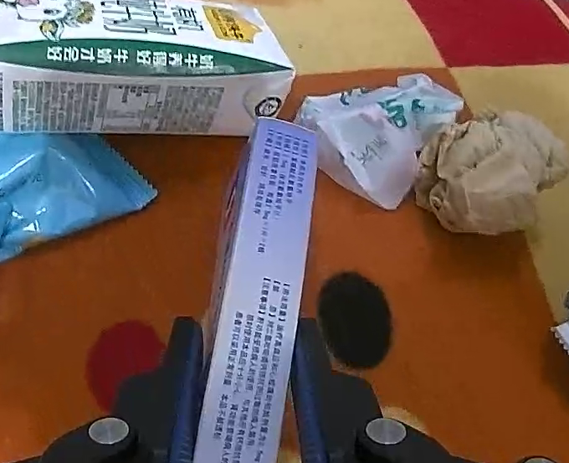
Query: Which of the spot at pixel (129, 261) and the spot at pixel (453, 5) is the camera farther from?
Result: The spot at pixel (453, 5).
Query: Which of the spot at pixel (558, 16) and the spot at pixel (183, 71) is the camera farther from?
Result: The spot at pixel (558, 16).
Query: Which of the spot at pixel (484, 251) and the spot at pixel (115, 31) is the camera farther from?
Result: The spot at pixel (484, 251).
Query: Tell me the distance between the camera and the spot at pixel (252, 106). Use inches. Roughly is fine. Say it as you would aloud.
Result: Seven inches.
